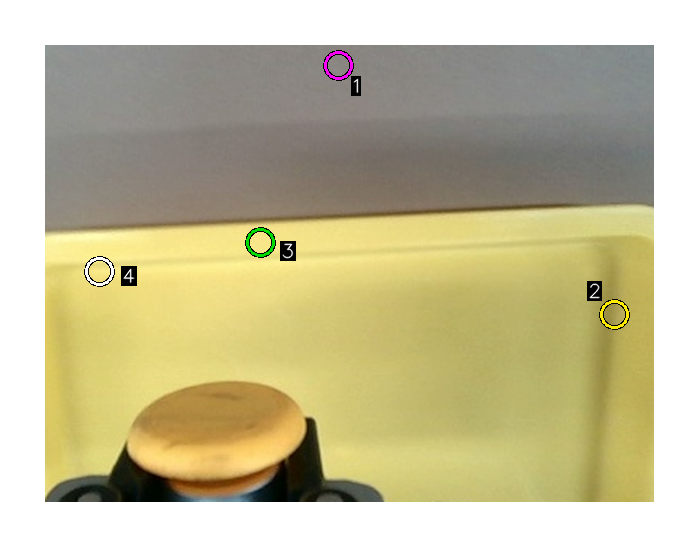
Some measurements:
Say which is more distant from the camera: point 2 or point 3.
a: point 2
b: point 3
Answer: a: point 2
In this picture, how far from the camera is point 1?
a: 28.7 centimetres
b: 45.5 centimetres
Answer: a: 28.7 centimetres
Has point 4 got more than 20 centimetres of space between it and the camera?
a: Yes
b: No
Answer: a: Yes
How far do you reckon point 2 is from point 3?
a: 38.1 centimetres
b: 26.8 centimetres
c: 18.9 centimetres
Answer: c: 18.9 centimetres
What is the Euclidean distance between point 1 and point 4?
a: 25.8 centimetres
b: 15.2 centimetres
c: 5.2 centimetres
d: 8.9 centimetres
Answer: b: 15.2 centimetres
